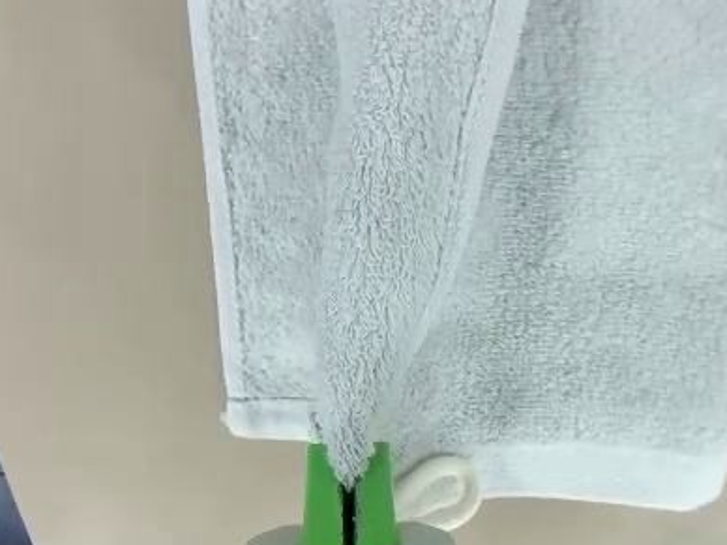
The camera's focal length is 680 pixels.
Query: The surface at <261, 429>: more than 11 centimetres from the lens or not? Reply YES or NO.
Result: YES.
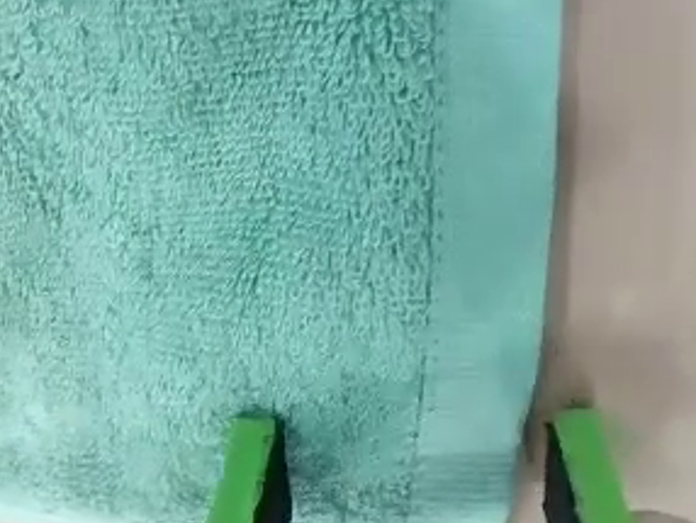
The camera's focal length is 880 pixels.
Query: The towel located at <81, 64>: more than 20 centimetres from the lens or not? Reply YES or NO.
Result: NO.
